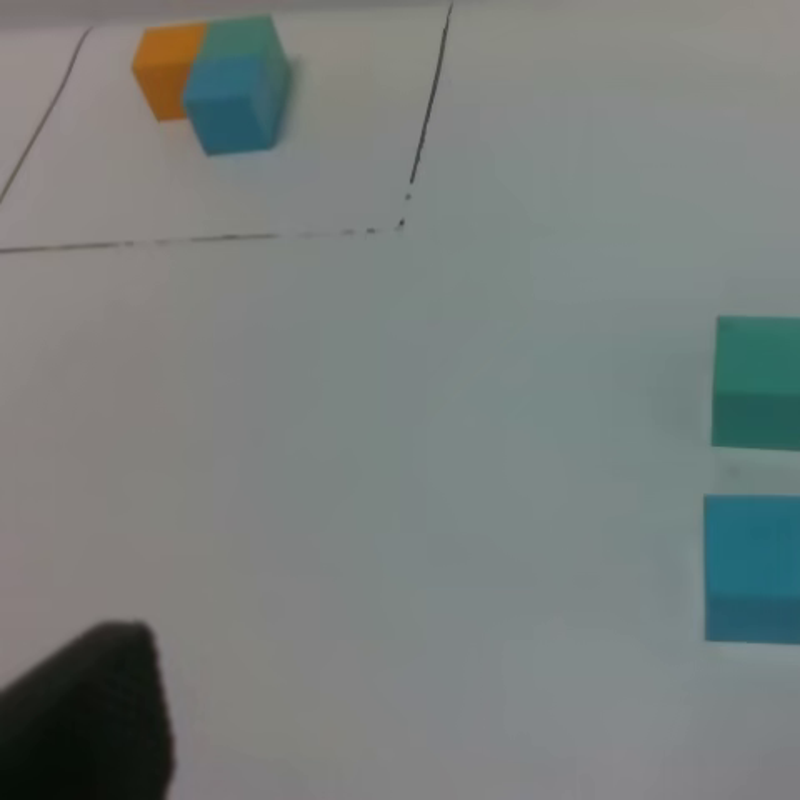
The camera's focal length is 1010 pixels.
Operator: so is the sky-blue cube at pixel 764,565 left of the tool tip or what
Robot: No.
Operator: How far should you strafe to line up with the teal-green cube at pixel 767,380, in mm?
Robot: 97 mm right.
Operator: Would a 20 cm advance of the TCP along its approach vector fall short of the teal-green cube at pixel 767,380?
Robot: Yes.
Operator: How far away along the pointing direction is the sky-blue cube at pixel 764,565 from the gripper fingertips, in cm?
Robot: 20.1 cm.
